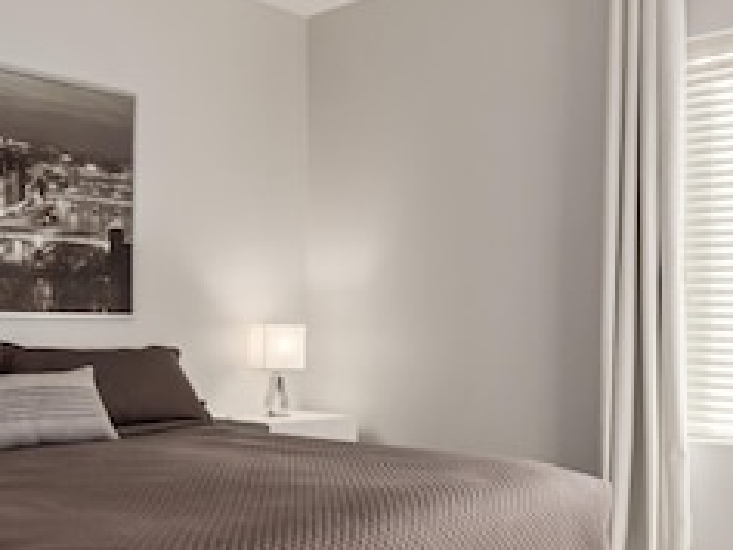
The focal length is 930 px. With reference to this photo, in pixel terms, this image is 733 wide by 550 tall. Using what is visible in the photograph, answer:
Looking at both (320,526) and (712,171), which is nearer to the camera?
(320,526)

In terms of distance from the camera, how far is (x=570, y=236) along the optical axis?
4.01 metres

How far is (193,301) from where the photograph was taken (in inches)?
171

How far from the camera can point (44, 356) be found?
3409mm

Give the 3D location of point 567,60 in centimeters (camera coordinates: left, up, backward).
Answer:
(-80, 87, -406)

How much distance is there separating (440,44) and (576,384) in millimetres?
1693

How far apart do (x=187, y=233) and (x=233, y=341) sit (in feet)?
1.93

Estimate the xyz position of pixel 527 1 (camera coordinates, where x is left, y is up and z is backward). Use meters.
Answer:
(-0.66, 1.16, -4.20)

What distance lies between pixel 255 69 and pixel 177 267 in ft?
3.79

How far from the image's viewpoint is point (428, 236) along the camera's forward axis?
4.49 m

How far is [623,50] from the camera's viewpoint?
3750 millimetres

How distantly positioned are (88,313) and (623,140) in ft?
7.37

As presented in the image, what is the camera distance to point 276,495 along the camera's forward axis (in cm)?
212

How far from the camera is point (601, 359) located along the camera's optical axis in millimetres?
3775

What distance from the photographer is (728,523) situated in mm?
3547

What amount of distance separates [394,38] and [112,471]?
115 inches

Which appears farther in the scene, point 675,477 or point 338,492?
point 675,477

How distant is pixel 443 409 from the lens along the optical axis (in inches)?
172

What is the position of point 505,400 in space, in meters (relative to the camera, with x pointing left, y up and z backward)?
(-0.59, -0.56, -4.18)

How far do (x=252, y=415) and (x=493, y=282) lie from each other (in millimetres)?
1341

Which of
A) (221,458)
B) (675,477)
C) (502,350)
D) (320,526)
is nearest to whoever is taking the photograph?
(320,526)

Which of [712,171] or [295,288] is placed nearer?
[712,171]

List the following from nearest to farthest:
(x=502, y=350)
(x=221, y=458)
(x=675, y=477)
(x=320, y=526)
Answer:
(x=320, y=526), (x=221, y=458), (x=675, y=477), (x=502, y=350)
